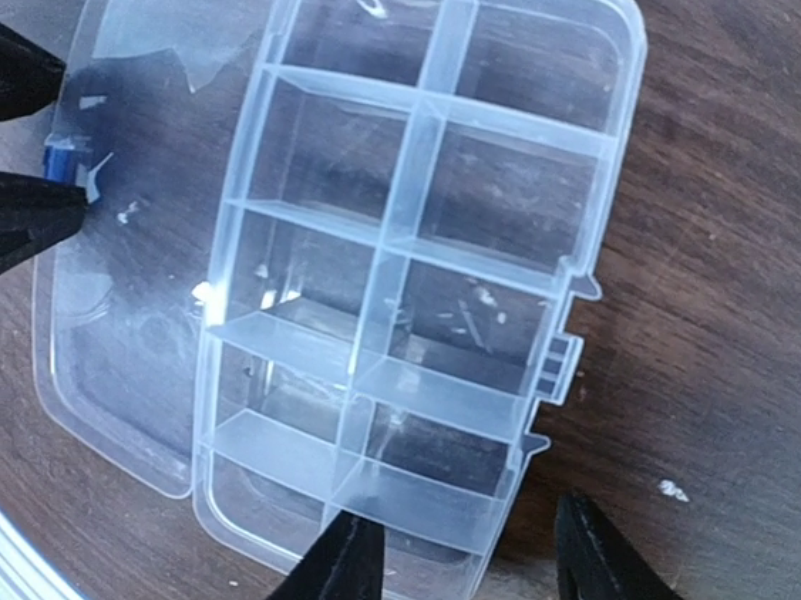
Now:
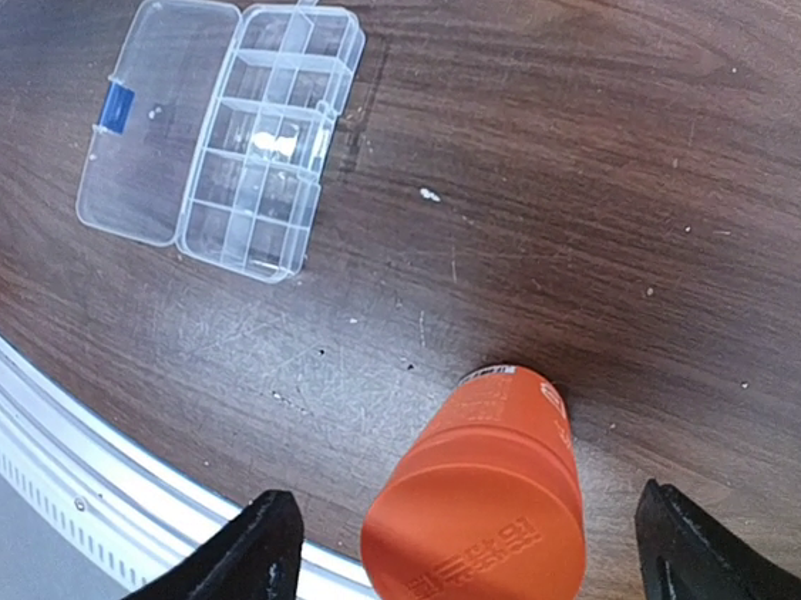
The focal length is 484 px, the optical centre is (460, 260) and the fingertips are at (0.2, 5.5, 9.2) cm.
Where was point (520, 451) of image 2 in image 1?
out of view
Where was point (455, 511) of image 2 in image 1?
out of view
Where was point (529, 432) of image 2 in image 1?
out of view
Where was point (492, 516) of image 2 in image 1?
out of view
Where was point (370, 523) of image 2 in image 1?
out of view
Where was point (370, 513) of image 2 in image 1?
out of view
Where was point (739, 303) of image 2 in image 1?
out of view
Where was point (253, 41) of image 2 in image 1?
[314, 34]
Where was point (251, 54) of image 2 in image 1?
[320, 78]
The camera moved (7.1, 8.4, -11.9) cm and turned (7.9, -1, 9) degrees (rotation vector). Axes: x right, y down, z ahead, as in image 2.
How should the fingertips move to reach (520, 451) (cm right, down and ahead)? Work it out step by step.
Same point in image 1: out of view, so can't triangulate
Estimated depth ≈ 10.3 cm
Right of the camera ≈ 1.3 cm
Down from the camera ≈ 4.3 cm
From the fingertips = (right, down, depth) − fingertips = (1.3, 4.3, 10.3) − (0.2, 5.5, 9.2) = (1.1, -1.2, 1.1) cm
Between the fingers? maybe
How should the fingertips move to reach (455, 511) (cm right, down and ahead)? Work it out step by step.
Same point in image 1: out of view, so can't triangulate
Estimated depth ≈ 9.1 cm
Right of the camera ≈ -0.1 cm
Down from the camera ≈ 5.2 cm
From the fingertips = (right, down, depth) − fingertips = (-0.1, 5.2, 9.1) − (0.2, 5.5, 9.2) = (-0.3, -0.3, -0.1) cm
Between the fingers? yes
